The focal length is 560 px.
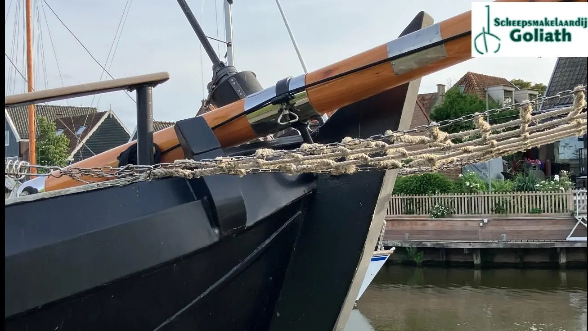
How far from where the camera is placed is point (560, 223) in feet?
46.4

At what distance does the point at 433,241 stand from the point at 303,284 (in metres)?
13.1

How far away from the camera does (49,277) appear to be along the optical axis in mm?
1914

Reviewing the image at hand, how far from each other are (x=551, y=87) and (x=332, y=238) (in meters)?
18.0

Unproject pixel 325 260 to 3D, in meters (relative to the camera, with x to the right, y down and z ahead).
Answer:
(0.16, 0.49, 2.83)

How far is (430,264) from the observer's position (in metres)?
15.7

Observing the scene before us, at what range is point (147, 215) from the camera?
2129mm

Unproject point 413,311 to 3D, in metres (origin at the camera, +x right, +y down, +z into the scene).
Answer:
(2.43, 2.97, 11.34)

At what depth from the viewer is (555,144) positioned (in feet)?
67.3

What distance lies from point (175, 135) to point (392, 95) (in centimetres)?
110

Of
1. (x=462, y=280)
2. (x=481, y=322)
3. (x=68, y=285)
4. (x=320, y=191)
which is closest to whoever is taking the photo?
(x=68, y=285)

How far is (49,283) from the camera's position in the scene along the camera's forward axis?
1915 mm

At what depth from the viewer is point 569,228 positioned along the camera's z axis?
1403cm

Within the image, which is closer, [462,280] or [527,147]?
[527,147]

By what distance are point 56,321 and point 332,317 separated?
1.36 metres

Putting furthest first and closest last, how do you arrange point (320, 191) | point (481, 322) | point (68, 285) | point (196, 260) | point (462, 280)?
point (462, 280), point (481, 322), point (320, 191), point (196, 260), point (68, 285)

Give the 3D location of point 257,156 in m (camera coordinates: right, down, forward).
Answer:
(-0.15, -0.04, 2.25)

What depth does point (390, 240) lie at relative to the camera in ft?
51.8

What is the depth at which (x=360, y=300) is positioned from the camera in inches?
486

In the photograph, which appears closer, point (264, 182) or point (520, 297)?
point (264, 182)

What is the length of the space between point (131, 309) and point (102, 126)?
2142 centimetres

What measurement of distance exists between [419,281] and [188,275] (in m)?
12.6
